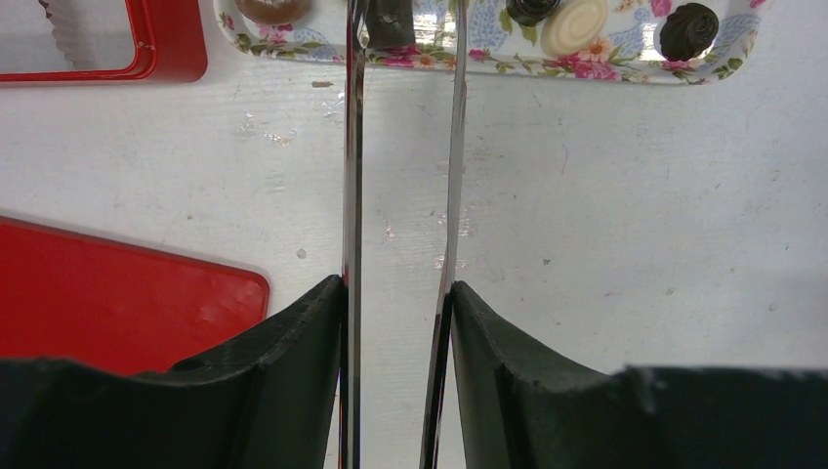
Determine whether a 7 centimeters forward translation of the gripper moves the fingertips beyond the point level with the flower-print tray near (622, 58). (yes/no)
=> No
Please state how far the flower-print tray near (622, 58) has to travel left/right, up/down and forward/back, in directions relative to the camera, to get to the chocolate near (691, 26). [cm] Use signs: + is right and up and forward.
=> (2.9, 1.0, -1.8)
